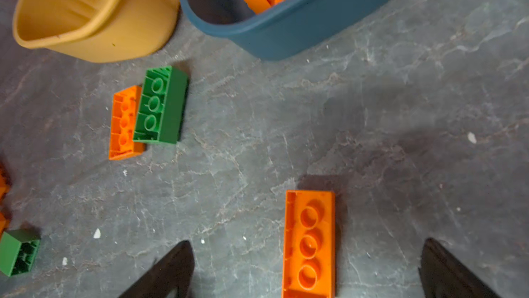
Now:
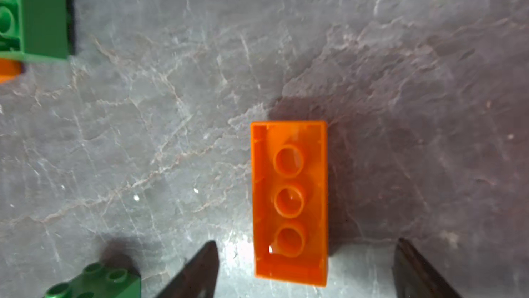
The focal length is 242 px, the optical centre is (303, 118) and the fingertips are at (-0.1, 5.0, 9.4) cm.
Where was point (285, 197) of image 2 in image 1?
[305, 244]
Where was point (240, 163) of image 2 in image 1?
[276, 219]
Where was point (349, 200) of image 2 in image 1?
[351, 252]
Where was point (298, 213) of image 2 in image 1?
[313, 256]
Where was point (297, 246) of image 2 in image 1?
[312, 282]
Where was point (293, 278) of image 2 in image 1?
out of view
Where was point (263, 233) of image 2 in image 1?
[289, 269]
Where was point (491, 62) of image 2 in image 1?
[439, 158]
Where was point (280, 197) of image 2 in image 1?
[302, 243]
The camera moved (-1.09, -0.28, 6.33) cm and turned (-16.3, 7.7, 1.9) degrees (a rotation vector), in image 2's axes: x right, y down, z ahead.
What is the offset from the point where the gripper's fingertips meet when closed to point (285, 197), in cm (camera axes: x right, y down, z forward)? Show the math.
Match in image 1: (305, 244)
Lens distortion: small, but non-square pixels can throw off triangulation
Estimated depth ≈ 10.5 cm
Right of the camera ≈ -0.8 cm
Down from the camera ≈ 3.2 cm
Offset = (right, down, depth) - fingertips = (-0.8, 3.2, 10.5) - (-0.1, 5.0, 9.4) = (-0.7, -1.8, 1.1) cm
If I closed now, would that point be between the fingertips? no
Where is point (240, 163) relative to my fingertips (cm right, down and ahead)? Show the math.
Match in image 1: (276, 219)
Lens distortion: small, but non-square pixels can throw off triangulation
Estimated depth ≈ 12.0 cm
Right of the camera = (x - centre x) · depth / focal length = (240 - 303) · 12.0 / 242 = -3.1 cm
Down from the camera = (y - centre y) · depth / focal length = (163 - 118) · 12.0 / 242 = 2.2 cm
Offset = (right, down, depth) - fingertips = (-3.1, 2.2, 12.0) - (-0.1, 5.0, 9.4) = (-3.0, -2.8, 2.6) cm
If I closed now, would that point be between the fingertips? no
